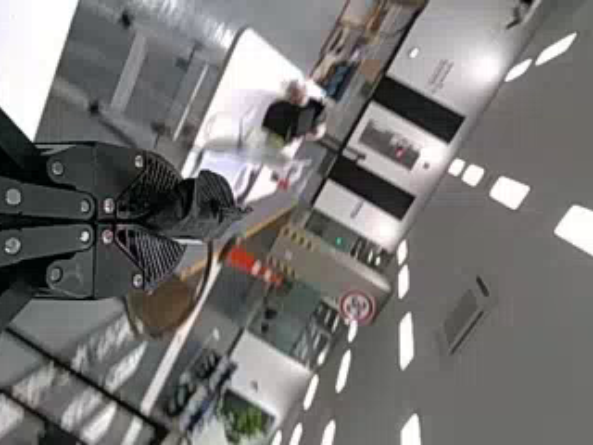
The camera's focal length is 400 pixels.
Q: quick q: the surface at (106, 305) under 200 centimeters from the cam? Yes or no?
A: No
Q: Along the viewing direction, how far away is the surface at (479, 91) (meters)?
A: I'd say 8.898 meters.
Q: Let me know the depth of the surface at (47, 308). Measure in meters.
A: 2.271 meters from the camera.
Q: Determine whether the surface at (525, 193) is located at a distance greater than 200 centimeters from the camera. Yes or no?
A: Yes
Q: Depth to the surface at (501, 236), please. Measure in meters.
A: 4.327 meters.
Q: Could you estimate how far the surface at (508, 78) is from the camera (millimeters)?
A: Roughly 8649 millimeters.
